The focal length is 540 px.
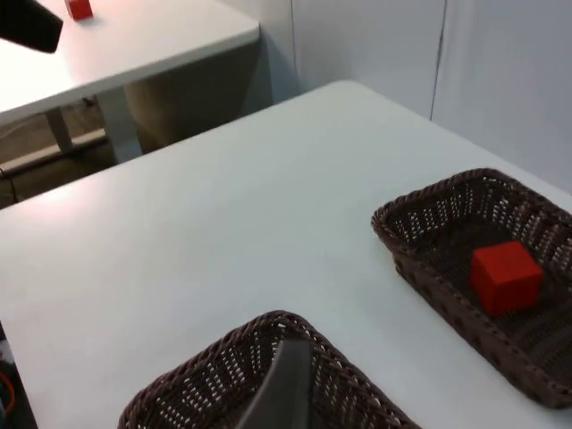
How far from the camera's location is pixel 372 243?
27.05 inches

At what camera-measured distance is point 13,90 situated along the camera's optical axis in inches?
43.69

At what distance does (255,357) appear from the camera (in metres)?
0.52

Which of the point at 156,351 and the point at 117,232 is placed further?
the point at 117,232

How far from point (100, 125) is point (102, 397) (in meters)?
2.25

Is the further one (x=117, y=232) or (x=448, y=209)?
(x=117, y=232)

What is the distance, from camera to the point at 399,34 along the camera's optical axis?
0.89m

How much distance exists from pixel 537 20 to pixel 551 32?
0.080ft

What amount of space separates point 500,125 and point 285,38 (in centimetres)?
58.6

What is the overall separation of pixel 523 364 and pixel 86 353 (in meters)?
0.43

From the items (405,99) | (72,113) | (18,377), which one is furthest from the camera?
(72,113)

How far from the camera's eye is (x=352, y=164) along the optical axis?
0.83 metres

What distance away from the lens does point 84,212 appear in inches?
30.35

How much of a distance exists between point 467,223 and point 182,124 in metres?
1.25

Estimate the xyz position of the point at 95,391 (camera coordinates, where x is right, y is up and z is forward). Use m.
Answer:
(-0.189, -0.161, 0.547)

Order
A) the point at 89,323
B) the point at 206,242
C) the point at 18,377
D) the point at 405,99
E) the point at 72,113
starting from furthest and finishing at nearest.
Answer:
1. the point at 72,113
2. the point at 405,99
3. the point at 206,242
4. the point at 89,323
5. the point at 18,377

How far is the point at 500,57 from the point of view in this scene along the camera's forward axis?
740 mm

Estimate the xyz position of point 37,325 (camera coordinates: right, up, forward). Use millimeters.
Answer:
(-278, -108, 616)

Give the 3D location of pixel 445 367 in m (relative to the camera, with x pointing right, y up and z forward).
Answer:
(0.159, -0.137, 0.543)

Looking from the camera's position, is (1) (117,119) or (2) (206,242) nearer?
(2) (206,242)

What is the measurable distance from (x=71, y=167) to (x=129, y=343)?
76.10 inches

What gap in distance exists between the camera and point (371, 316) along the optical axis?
597 millimetres

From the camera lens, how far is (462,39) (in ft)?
2.57
